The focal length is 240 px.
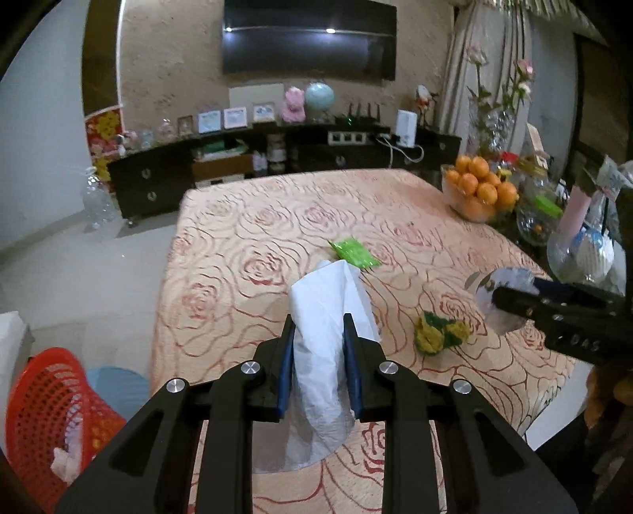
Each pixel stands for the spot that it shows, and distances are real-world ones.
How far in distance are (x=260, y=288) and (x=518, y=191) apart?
0.786 m

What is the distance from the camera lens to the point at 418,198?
0.546 metres

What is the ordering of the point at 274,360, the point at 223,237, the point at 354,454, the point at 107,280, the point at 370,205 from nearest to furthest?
the point at 274,360 → the point at 354,454 → the point at 223,237 → the point at 370,205 → the point at 107,280

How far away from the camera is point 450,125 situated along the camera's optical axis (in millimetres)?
1619

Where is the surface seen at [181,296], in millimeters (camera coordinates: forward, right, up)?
(280, -174, -43)

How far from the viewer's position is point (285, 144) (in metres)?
1.368

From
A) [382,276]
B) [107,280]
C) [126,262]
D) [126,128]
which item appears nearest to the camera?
[382,276]

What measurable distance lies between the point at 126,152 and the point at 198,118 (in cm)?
47.1

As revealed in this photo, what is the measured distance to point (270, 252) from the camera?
1.173 feet

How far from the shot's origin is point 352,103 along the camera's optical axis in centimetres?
150.3

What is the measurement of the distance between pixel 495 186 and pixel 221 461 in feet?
1.902

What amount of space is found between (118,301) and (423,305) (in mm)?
1063

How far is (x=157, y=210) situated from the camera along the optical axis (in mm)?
1182

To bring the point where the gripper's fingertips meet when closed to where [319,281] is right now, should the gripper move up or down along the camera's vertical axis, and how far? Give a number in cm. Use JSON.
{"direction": "up", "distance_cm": 2.5}

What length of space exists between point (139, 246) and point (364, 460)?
1.328 metres

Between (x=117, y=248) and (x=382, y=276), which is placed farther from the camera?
(x=117, y=248)

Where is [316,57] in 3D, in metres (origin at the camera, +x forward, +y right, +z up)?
(1.185, 0.000, 1.344)

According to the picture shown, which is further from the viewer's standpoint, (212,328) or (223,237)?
(223,237)

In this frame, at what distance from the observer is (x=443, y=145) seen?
144.4cm

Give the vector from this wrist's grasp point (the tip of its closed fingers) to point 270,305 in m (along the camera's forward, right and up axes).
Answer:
(0.148, -0.053, -0.015)

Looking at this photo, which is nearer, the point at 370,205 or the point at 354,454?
the point at 354,454

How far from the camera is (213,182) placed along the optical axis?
1.264 m

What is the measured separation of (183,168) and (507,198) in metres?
1.402

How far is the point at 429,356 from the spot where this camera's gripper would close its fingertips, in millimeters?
166

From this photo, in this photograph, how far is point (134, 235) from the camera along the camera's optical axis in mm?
1112

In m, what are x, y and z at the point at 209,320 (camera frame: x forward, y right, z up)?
(0.255, -0.122, -0.065)

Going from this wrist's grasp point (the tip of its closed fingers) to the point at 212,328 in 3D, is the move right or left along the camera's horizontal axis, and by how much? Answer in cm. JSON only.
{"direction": "left", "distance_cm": 11.5}
